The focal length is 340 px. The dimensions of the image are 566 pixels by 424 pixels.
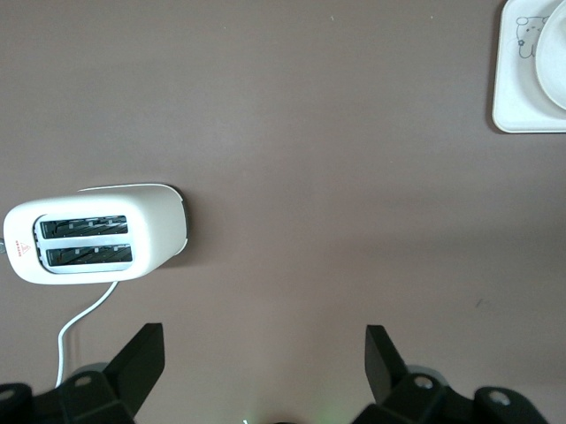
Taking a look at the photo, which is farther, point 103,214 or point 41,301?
point 41,301

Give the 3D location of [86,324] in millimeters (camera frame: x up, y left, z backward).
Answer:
(-219, 401, -683)

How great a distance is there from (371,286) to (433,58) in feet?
1.351

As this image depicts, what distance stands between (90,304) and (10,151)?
1.058 feet

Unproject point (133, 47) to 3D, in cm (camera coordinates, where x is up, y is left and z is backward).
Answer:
(29.1, 26.3, -58.6)

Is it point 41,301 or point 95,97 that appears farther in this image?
point 41,301

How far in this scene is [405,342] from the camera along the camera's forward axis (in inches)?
25.91

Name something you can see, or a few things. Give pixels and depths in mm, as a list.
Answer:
- tray (516,98): 568 mm
- toaster (93,244): 504 mm

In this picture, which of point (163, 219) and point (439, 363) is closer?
point (163, 219)

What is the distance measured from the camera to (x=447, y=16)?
1.823 ft

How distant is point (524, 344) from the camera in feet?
2.125

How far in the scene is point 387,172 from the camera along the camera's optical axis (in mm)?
604

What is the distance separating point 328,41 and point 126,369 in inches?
22.99

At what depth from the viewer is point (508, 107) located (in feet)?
1.874

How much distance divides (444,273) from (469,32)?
0.415m

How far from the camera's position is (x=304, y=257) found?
25.14 inches

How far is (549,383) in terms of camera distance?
2.162 feet

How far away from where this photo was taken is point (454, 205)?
60.9 cm
